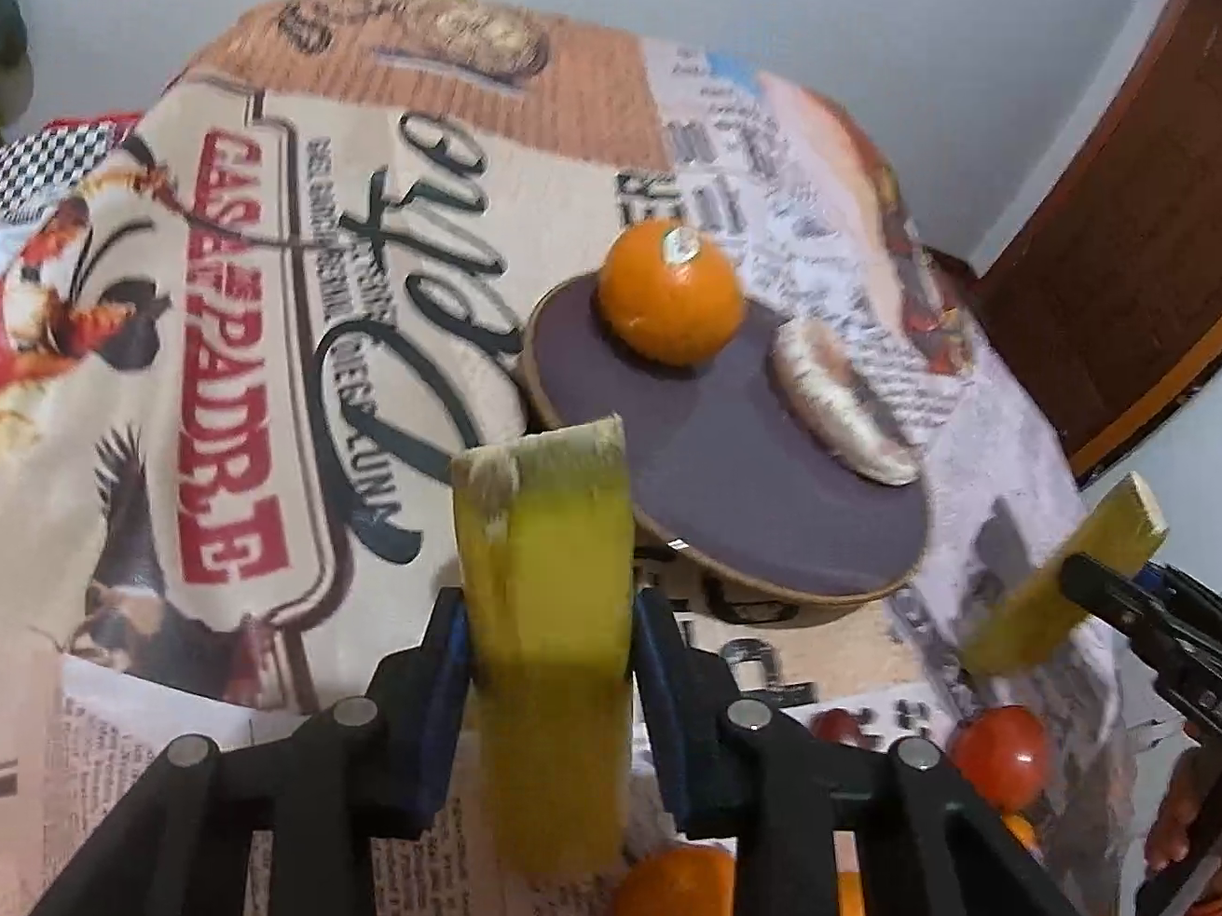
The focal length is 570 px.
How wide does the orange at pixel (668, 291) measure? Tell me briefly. A gripper closing on the orange at pixel (668, 291) needs an opening of about 63 mm.
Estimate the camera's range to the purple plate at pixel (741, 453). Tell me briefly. From the viewpoint of this photo, the purple plate at pixel (741, 453) is 232 mm away.
